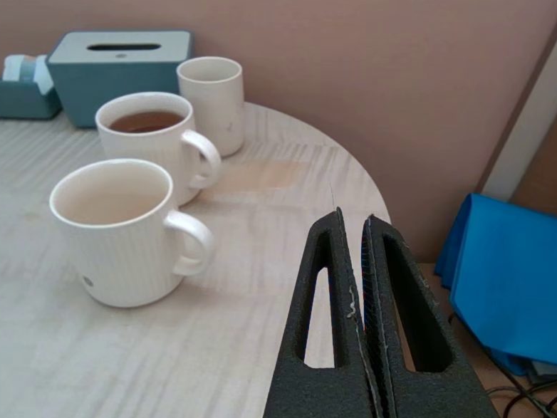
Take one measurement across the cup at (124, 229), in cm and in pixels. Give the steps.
Physical size ≈ 9.1 cm
Endpoints: (73, 265), (174, 195)
Size in the image = √((174 - 73)² + (265 - 195)²) = 123 px
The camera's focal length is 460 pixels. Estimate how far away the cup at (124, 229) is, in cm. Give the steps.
Distance = focal length · physical size / size in the image = 460 · 9.1 / 123 = 34.0 cm
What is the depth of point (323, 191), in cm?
50.0
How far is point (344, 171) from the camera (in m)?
0.529
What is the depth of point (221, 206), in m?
0.476
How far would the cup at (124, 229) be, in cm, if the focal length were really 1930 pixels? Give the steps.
Distance = focal length · physical size / size in the image = 1930 · 9.1 / 123 = 142.8 cm
